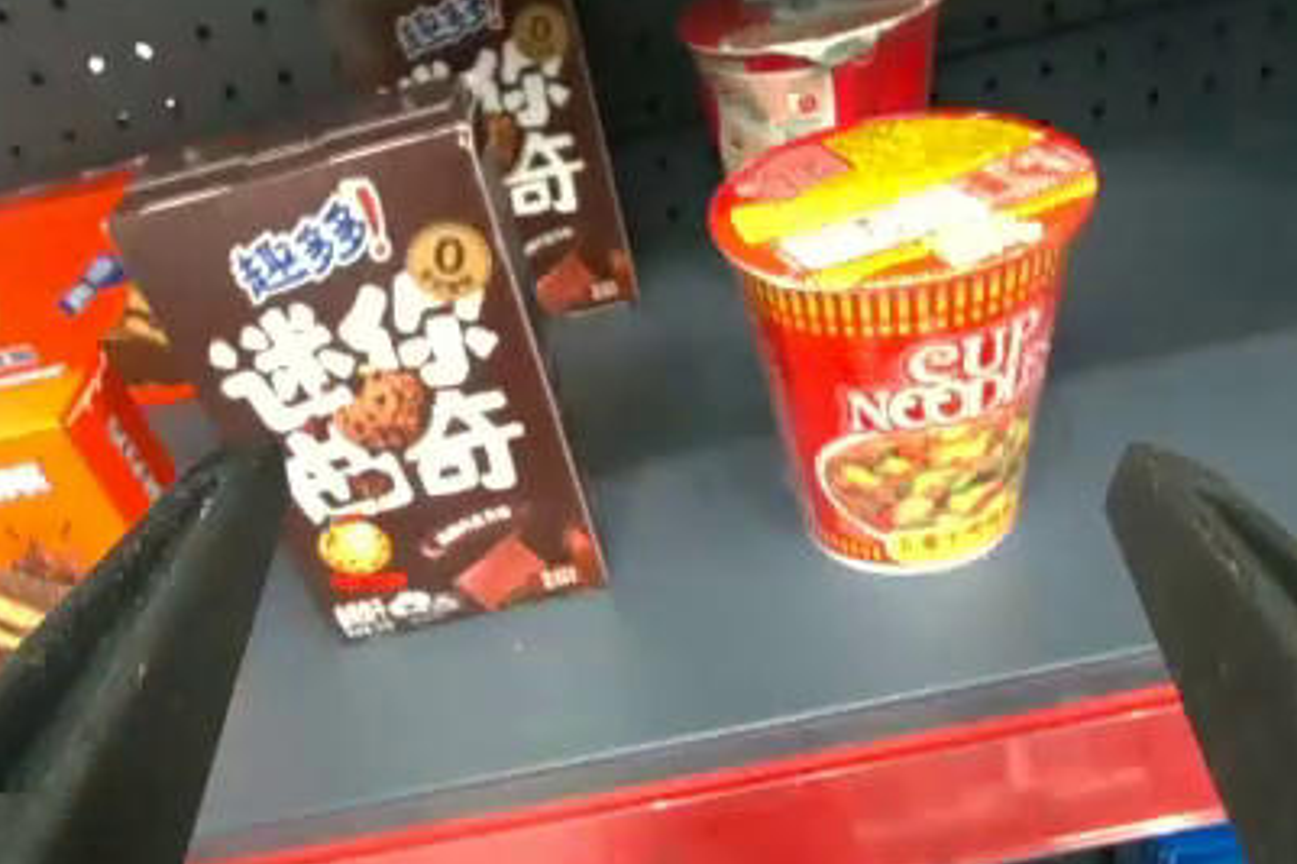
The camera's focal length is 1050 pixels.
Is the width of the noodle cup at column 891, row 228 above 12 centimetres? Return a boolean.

False

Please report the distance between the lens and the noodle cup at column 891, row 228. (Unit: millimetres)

249 millimetres.

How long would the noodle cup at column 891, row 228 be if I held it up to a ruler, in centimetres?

12.1 centimetres.

